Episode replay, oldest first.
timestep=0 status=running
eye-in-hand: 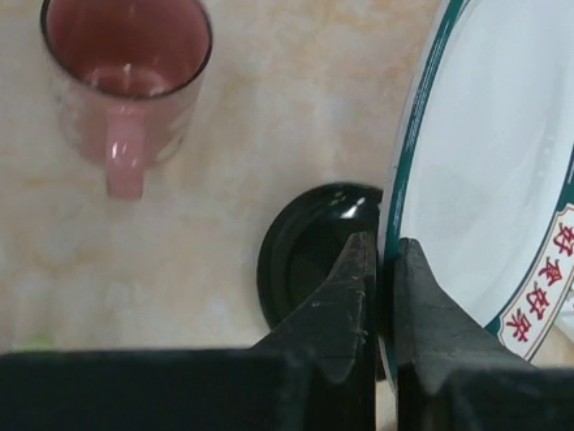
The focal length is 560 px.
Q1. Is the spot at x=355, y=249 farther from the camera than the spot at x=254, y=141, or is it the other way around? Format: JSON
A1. {"result": "spot at x=254, y=141"}

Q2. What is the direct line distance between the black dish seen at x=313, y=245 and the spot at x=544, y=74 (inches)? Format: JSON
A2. {"result_in": 10.0}

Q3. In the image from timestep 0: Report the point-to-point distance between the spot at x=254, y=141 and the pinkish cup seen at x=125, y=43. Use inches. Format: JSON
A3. {"result_in": 4.5}

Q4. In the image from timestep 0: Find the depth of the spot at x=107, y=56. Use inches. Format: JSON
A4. {"result_in": 15.9}

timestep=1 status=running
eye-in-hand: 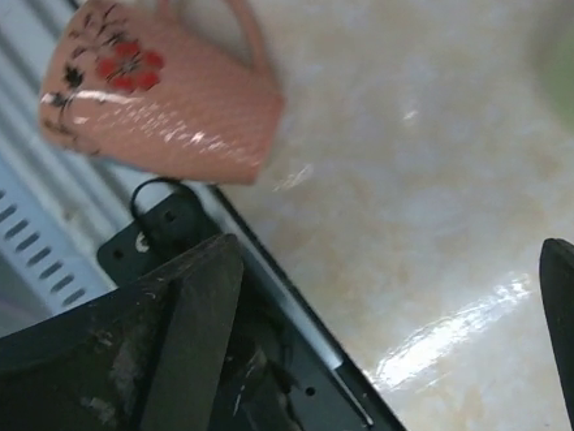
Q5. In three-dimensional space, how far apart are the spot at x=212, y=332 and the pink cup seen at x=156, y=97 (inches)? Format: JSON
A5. {"result_in": 6.4}

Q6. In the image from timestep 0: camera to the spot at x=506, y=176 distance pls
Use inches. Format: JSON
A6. {"result_in": 8.0}

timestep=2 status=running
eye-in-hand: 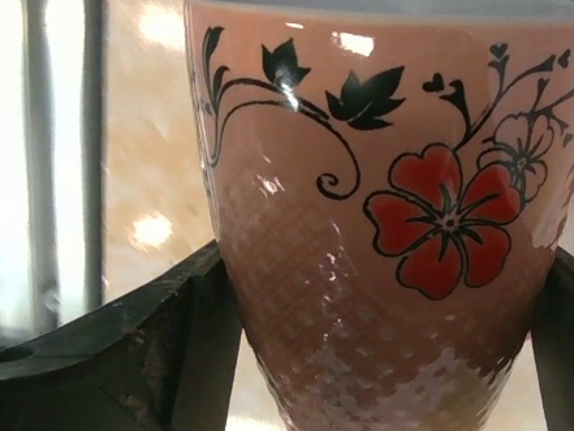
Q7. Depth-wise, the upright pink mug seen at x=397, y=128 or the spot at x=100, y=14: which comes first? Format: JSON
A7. {"result": "upright pink mug seen at x=397, y=128"}

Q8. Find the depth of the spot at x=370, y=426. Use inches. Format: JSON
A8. {"result_in": 4.4}

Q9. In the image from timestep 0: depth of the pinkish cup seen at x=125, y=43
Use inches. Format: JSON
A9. {"result_in": 15.5}

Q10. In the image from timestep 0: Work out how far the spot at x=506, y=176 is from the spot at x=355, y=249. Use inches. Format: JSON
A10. {"result_in": 4.0}

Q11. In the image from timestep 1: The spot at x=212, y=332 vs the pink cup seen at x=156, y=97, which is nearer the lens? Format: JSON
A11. {"result": "spot at x=212, y=332"}

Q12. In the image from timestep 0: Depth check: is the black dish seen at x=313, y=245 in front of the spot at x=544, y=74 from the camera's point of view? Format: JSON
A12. {"result": false}

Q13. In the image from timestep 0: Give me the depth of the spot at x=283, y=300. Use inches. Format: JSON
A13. {"result_in": 16.0}

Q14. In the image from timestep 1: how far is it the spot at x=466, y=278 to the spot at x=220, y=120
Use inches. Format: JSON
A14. {"result_in": 7.1}

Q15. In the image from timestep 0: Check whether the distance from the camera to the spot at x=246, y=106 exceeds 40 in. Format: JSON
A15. {"result": false}

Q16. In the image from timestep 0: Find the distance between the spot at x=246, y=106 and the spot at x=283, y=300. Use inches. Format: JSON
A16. {"result_in": 6.2}

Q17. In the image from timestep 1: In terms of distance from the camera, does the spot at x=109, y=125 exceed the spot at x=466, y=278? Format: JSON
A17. {"result": false}

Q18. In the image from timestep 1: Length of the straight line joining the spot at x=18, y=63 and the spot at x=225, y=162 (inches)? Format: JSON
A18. {"result_in": 6.0}

